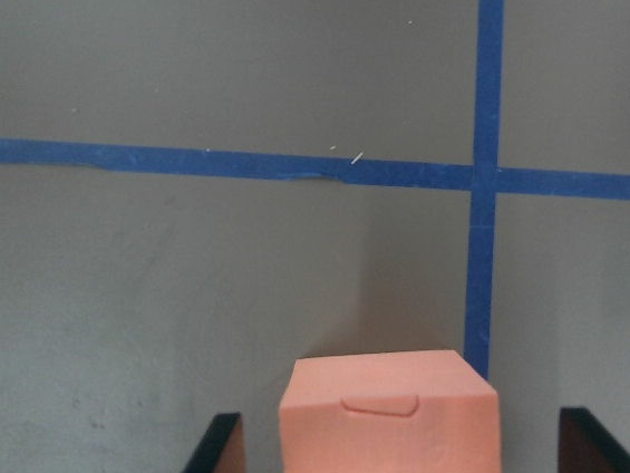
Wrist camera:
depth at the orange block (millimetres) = 140
